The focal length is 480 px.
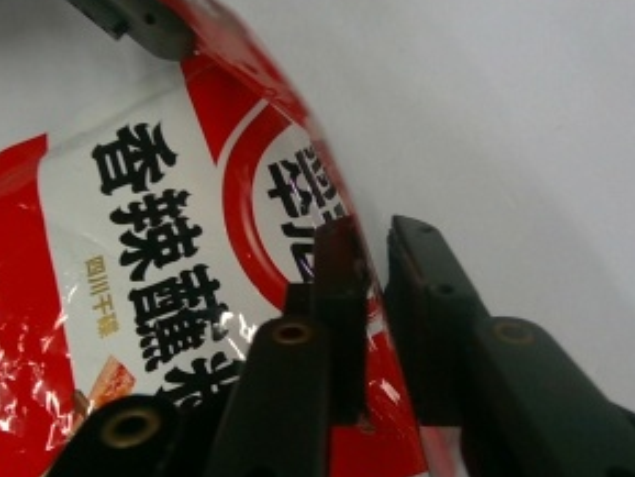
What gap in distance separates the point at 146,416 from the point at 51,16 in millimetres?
212

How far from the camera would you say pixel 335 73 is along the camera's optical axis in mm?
160

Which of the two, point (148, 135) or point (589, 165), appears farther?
point (148, 135)

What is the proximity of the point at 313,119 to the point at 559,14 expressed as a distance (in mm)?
82

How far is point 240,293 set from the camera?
14.0 centimetres

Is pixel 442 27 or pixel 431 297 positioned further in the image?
pixel 442 27

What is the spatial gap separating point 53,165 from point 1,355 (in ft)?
0.21

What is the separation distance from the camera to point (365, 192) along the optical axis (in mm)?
146

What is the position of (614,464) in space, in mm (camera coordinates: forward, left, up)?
(46, -29, -22)

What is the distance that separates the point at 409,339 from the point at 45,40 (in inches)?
8.18

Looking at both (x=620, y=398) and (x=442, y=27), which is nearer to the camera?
(x=620, y=398)

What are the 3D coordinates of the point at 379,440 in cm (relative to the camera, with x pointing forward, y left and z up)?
(12.2, -1.6, -5.1)

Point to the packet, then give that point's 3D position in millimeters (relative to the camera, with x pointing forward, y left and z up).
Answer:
[154,220], at (153, 51, 6)

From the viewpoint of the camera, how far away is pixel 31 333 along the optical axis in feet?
0.48

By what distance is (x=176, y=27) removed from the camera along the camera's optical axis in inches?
5.16

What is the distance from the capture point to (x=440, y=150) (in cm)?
14.2

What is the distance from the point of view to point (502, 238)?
0.13 metres

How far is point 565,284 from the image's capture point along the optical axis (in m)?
0.12
